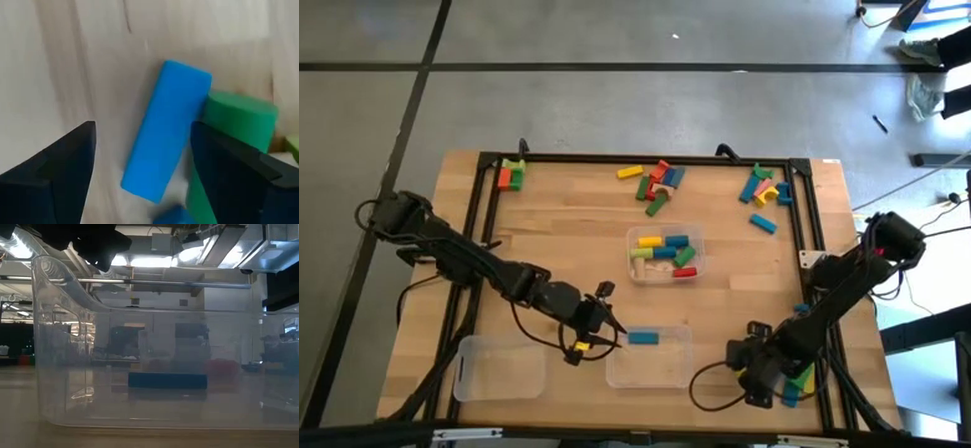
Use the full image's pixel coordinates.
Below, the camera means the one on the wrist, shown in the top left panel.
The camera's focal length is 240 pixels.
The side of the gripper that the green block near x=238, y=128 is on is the right.
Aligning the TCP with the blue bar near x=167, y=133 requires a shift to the right.
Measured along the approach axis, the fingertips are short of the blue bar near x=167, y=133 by 9 millimeters.
